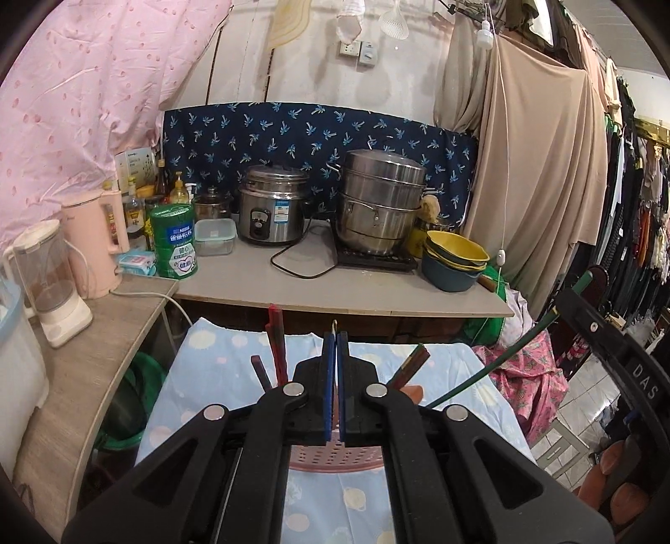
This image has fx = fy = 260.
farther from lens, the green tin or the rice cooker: the rice cooker
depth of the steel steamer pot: 74.3 cm
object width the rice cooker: 21.8 cm
